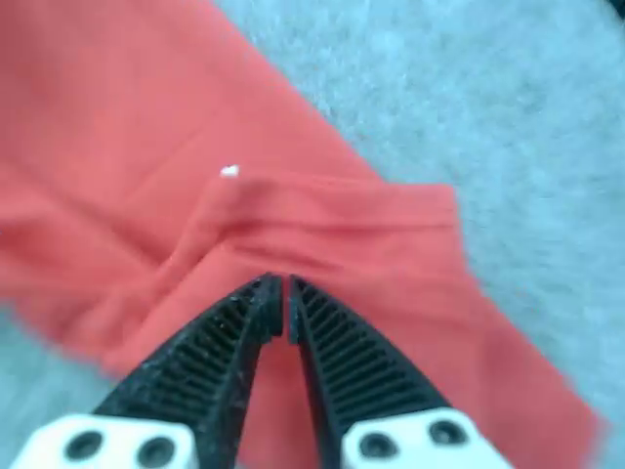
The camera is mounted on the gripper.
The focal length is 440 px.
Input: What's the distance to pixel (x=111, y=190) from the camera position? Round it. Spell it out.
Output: fifteen centimetres
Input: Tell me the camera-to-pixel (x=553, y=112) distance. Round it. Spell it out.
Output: twenty-one centimetres
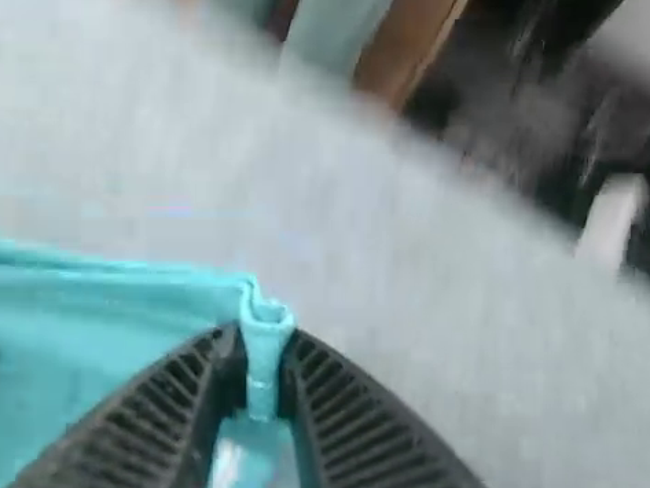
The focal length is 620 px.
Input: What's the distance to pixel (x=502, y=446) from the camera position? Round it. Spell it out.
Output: thirty-three centimetres
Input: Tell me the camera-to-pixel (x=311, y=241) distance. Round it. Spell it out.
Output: thirty-three centimetres
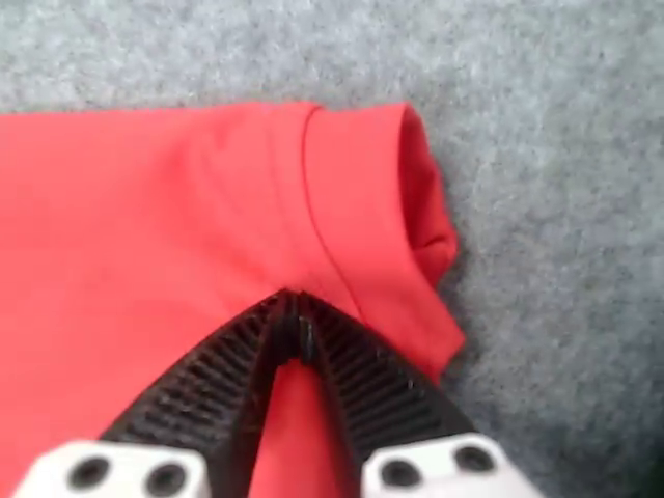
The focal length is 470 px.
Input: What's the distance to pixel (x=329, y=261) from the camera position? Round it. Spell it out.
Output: twelve centimetres
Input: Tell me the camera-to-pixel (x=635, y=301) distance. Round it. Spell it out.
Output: twelve centimetres
